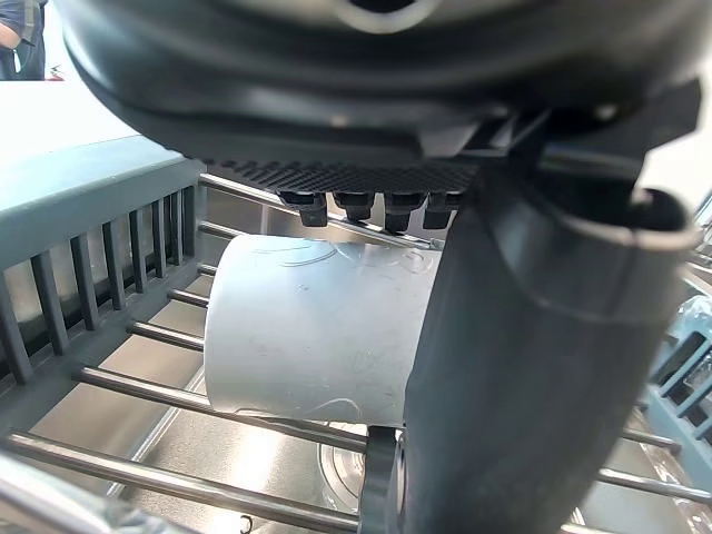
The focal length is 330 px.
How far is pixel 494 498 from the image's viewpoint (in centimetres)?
6.2

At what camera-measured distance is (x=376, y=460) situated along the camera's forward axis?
0.107 metres

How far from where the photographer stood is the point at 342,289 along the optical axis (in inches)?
4.21

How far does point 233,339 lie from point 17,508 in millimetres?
57

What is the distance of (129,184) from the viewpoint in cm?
15.4

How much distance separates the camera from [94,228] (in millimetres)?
143

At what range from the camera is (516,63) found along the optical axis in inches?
1.65

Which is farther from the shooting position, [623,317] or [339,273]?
[339,273]

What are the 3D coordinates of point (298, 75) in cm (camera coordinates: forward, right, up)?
(4.4, -0.9, 2.7)

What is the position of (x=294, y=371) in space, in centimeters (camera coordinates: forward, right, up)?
(10.5, -2.4, -2.8)

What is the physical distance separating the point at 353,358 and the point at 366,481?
0.039 m

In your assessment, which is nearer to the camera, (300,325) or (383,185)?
(383,185)

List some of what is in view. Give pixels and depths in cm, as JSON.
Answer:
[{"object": "white cylindrical cup", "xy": [313, 335], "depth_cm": 10.5}]

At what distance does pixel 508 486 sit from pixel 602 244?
45mm

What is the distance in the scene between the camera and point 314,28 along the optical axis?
0.132 feet

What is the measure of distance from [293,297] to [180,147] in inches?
2.28

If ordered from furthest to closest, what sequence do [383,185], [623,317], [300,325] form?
[300,325], [383,185], [623,317]

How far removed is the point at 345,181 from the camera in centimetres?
7.0
